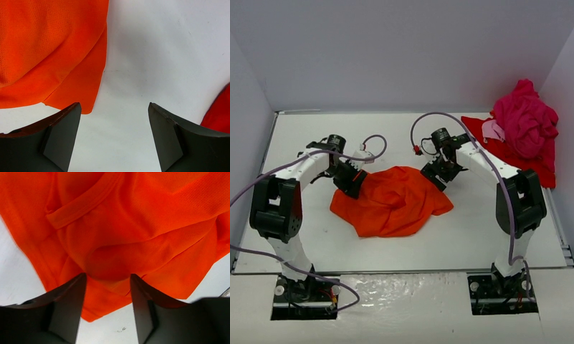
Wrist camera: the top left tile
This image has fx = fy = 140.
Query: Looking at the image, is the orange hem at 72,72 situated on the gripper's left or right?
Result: left
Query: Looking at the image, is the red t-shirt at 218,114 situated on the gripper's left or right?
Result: right
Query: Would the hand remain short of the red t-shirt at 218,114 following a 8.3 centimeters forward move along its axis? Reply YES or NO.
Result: NO
